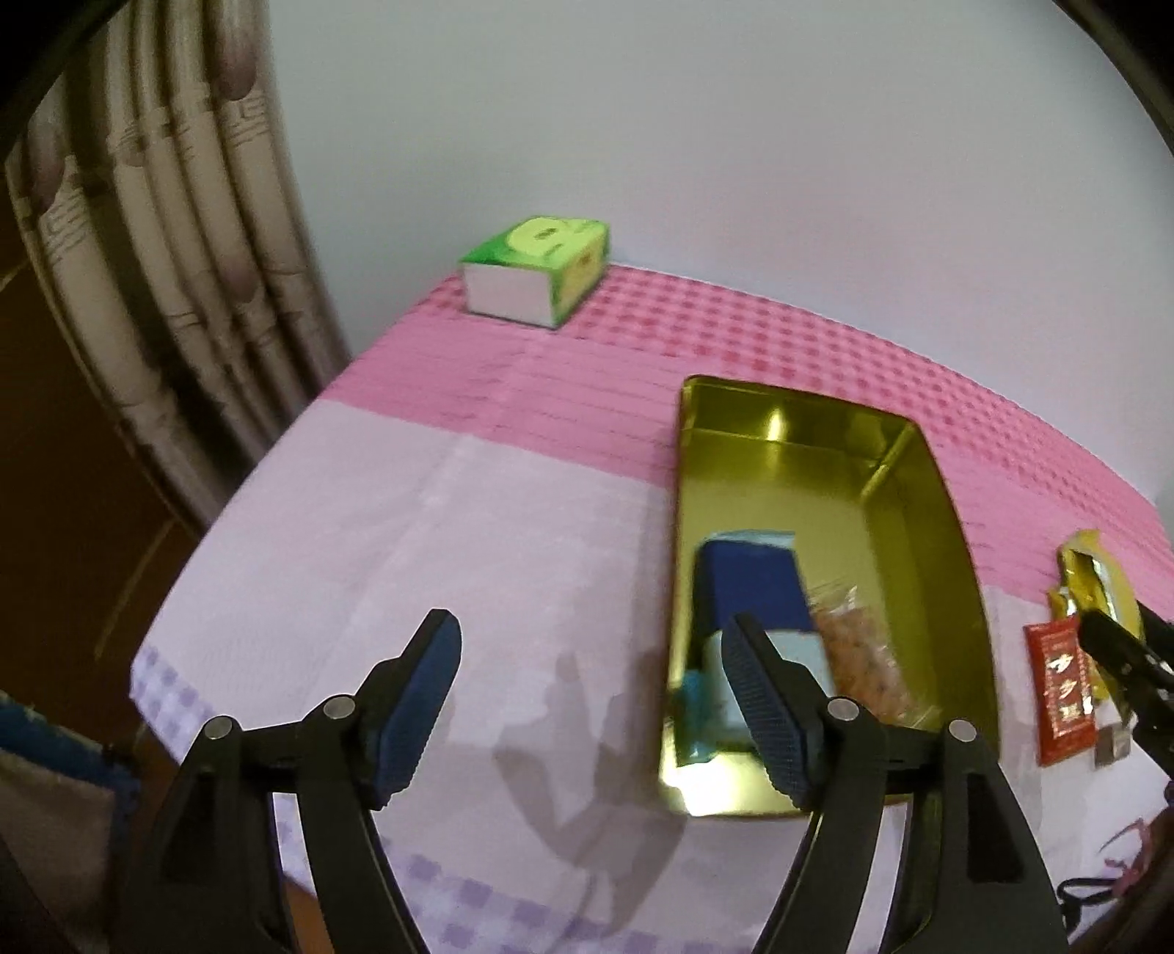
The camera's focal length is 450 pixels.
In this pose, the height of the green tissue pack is 64 mm.
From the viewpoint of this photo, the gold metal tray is 271 mm away.
